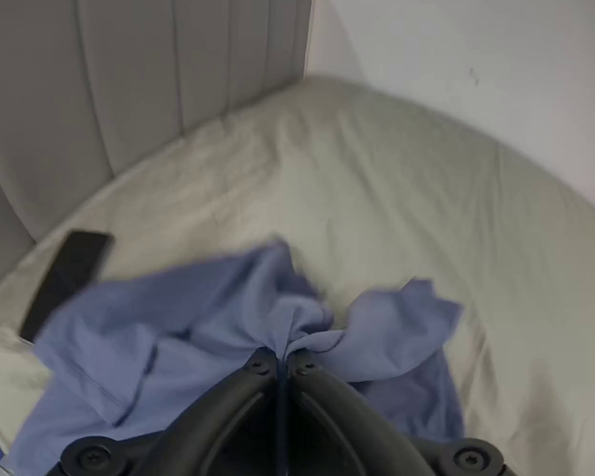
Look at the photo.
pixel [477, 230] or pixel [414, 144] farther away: Pixel [414, 144].
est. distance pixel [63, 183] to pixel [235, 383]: 374 millimetres.
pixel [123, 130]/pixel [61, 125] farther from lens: Pixel [123, 130].
